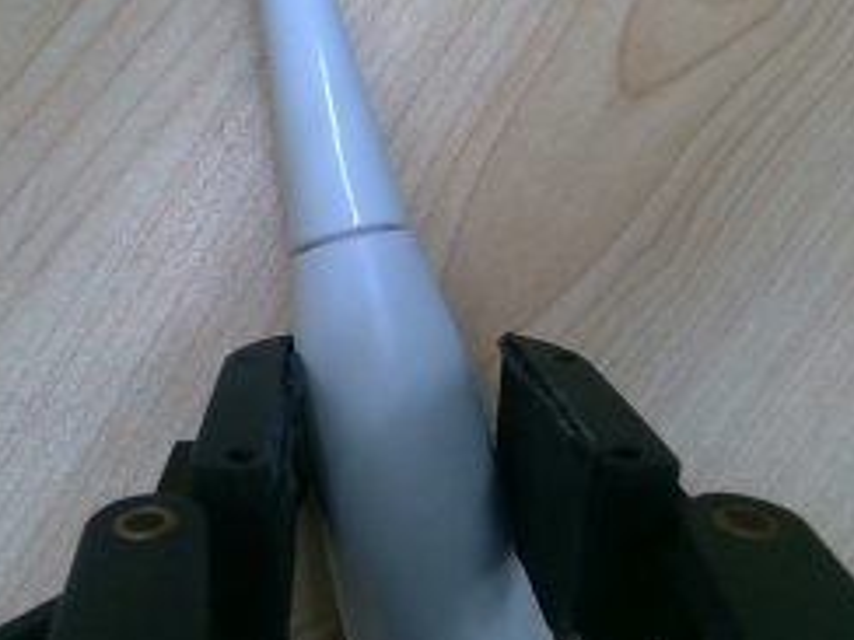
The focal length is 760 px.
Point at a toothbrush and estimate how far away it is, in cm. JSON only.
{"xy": [439, 613], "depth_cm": 8.4}
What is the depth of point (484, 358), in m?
0.114
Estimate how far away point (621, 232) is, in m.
0.116
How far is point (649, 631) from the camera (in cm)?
7.4
